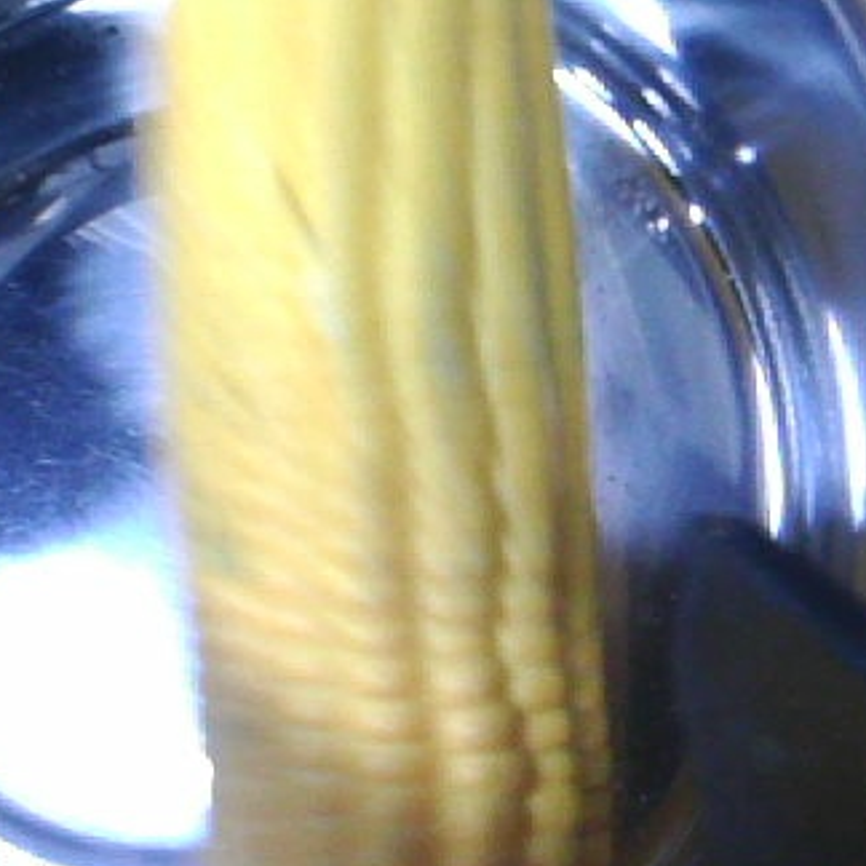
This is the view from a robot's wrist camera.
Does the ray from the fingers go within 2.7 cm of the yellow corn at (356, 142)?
no
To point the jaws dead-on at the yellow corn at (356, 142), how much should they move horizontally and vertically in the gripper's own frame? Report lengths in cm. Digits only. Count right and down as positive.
[0.6, -4.2]
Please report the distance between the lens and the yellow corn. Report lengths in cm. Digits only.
11.1
